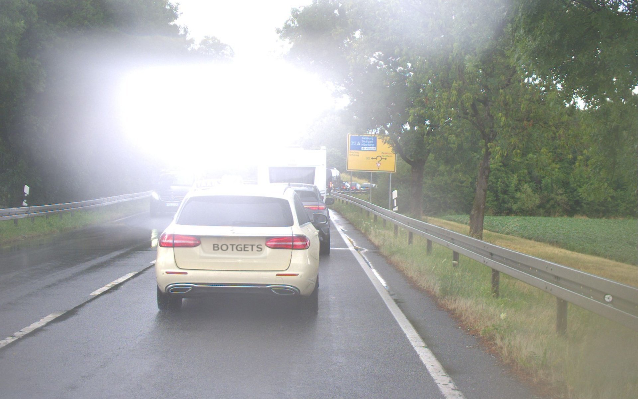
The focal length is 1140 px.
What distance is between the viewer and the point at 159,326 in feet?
39.4

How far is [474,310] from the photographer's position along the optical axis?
522 inches

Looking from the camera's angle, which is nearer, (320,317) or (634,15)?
(320,317)

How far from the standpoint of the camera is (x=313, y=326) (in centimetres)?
1192

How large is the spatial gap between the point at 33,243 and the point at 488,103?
14.6 meters

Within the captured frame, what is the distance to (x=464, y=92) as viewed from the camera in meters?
33.5

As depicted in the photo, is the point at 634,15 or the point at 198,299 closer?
the point at 198,299

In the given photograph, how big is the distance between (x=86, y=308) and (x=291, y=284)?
2.84 metres

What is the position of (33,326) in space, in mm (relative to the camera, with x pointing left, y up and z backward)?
(2989, -1375, -12011)

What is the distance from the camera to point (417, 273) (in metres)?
18.8

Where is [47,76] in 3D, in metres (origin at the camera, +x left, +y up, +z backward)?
(8.69, 3.79, -36.69)

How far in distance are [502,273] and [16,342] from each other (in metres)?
8.18

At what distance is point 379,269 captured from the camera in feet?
66.0

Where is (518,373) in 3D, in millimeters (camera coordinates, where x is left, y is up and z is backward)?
(-1635, -1433, -9231)

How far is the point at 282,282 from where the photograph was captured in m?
12.0

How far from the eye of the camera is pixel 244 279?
470 inches

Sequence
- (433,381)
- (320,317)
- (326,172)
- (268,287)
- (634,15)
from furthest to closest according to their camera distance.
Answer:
1. (326,172)
2. (634,15)
3. (320,317)
4. (268,287)
5. (433,381)

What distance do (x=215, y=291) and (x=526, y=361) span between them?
12.8 feet

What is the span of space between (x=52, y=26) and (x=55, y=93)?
10.2 ft

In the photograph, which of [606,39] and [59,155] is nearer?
[606,39]

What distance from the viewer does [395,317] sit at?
514 inches

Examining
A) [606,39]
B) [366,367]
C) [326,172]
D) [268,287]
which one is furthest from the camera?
[326,172]

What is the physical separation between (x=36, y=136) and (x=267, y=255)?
1324 inches
